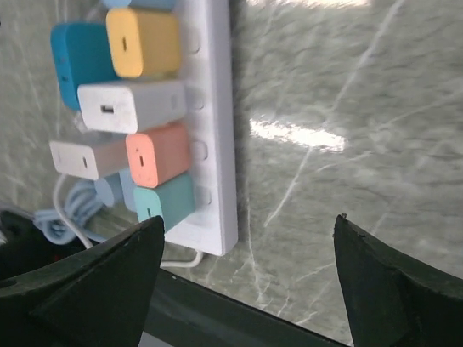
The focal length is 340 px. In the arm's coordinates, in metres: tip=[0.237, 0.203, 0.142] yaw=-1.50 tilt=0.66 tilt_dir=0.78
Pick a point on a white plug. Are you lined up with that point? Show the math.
White plug: pixel (125, 107)
Where the gripper would land, going straight down: (331, 149)
Offset right in the picture ≈ -0.119 m
Offset up in the picture ≈ 0.037 m
Picture right, in the arm's axes = (cos(yaw), sin(yaw)) = (cos(-1.50), sin(-1.50)) = (0.071, -0.997)
Picture up, in the arm's axes = (-sin(yaw), cos(yaw)) = (0.997, 0.071)
Move = offset right × picture right + offset up × picture up = -0.119 × (0.071, -0.997) + 0.037 × (0.997, 0.071) = (0.028, 0.121) m
Target = tip + move = (0.237, 0.203) + (0.028, 0.121) = (0.265, 0.324) m
Length of the move = √(0.028² + 0.121²) = 0.124 m
Lined up (within 0.02 m)? 0.124 ≥ 0.02, so no
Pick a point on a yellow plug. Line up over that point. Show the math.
Yellow plug: pixel (143, 36)
Where the gripper would land, going straight down: (331, 149)
Offset right in the picture ≈ -0.112 m
Offset up in the picture ≈ 0.081 m
Picture right, in the arm's axes = (cos(yaw), sin(yaw)) = (cos(-1.50), sin(-1.50)) = (0.071, -0.997)
Picture up, in the arm's axes = (-sin(yaw), cos(yaw)) = (0.997, 0.071)
Move = offset right × picture right + offset up × picture up = -0.112 × (0.071, -0.997) + 0.081 × (0.997, 0.071) = (0.073, 0.117) m
Target = tip + move = (0.237, 0.203) + (0.073, 0.117) = (0.310, 0.320) m
Length of the move = √(0.073² + 0.117²) = 0.138 m
Lined up to begin with (within 0.02 m)? 0.138 ≥ 0.02, so no
